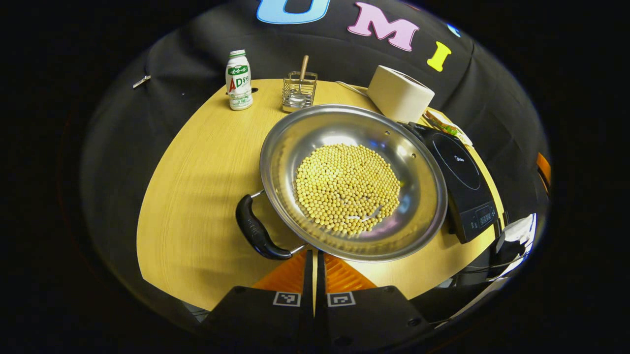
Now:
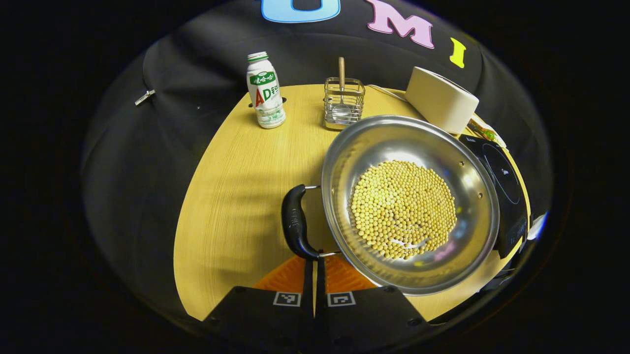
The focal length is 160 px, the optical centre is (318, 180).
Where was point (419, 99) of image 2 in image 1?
[377, 93]
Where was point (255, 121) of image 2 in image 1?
[227, 104]
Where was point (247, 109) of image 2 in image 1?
[224, 95]
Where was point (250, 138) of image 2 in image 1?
[220, 118]
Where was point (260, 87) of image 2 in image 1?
[234, 77]
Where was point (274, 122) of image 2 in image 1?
[242, 105]
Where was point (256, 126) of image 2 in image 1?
[227, 108]
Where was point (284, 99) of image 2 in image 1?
[256, 89]
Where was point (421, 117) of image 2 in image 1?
[373, 108]
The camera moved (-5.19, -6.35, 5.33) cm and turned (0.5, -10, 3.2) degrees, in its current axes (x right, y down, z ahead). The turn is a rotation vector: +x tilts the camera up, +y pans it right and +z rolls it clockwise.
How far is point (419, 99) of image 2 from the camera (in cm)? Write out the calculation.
In image 1: (377, 93)
Lens distortion: too large to triangulate
Depth by eye ≈ 35.2 cm
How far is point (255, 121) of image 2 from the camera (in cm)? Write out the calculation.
In image 1: (227, 104)
Lens distortion: too large to triangulate
Depth by eye ≈ 34.0 cm
